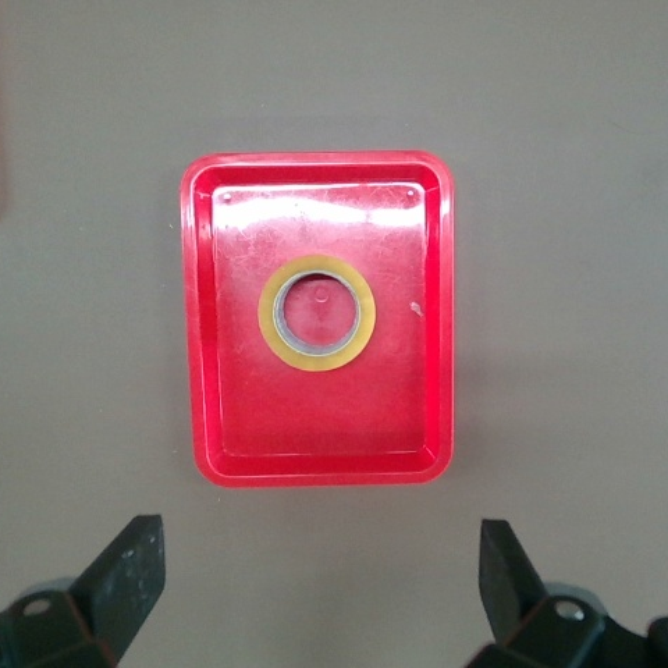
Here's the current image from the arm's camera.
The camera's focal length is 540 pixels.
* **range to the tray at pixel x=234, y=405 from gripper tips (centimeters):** 42.7
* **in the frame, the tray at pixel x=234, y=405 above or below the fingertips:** above
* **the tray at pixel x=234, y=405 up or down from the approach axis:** down
